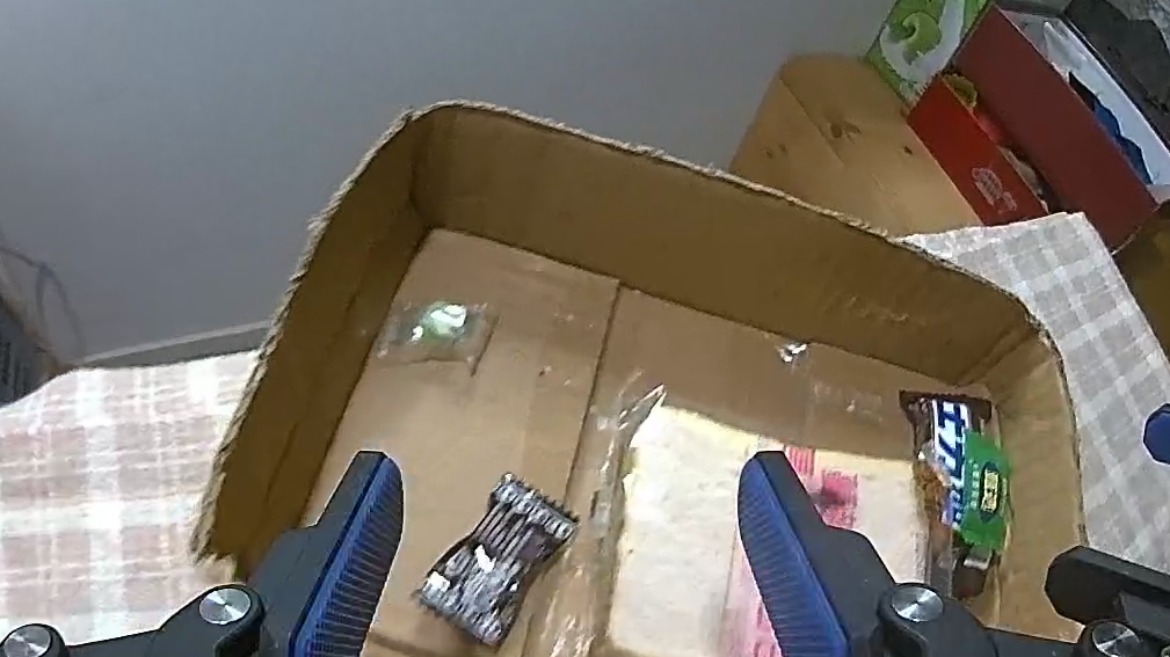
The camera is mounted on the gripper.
- Does a 6 centimetres opening suffice to grasp the small dark candy wrapper across its width? (Y/N)
- Y.
- How far off is the open cardboard box at (398, 196) from whoever took this picture?
- Around 24 centimetres.
- Who's farther from the camera here, the red box at (1037, 125) or the wrapped bread loaf?
- The red box.
- Report the depth value at the wooden side table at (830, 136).
- Around 78 centimetres.
